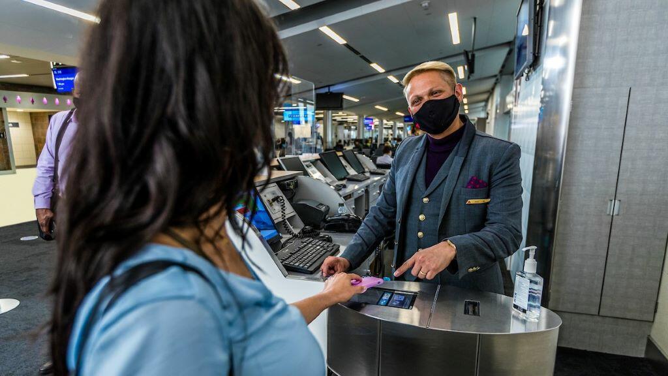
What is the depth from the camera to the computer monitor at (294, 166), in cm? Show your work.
Opposite edges: (279, 158), (309, 175)
Real size across the line of sight ≈ 33.5 cm
Apparent size = sqrt((309 - 279)^2 + (175 - 158)^2) = 34 px
Focal length ≈ 360 px
Distance from the camera = focal length * real size / apparent size = 360 * 33.5 / 34 = 354.7 cm
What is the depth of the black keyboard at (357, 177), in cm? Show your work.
Opposite edges: (346, 177), (369, 178)
Real size across the line of sight ≈ 30.6 cm
Apparent size = sqrt((369 - 346)^2 + (178 - 177)^2) = 23 px
Distance from the camera = focal length * real size / apparent size = 360 * 30.6 / 23 = 479.0 cm
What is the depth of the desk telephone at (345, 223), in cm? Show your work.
Opposite edges: (324, 223), (361, 223)
Real size across the line of sight ≈ 23.7 cm
Apparent size = 361 - 324 = 37 px
Distance from the camera = focal length * real size / apparent size = 360 * 23.7 / 37 = 230.6 cm
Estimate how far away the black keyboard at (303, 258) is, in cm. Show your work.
Opposite edges: (275, 253), (339, 245)
Real size across the line of sight ≈ 30.7 cm
Apparent size = sqrt((339 - 275)^2 + (253 - 245)^2) = 64 px
Distance from the camera = focal length * real size / apparent size = 360 * 30.7 / 64 = 172.7 cm
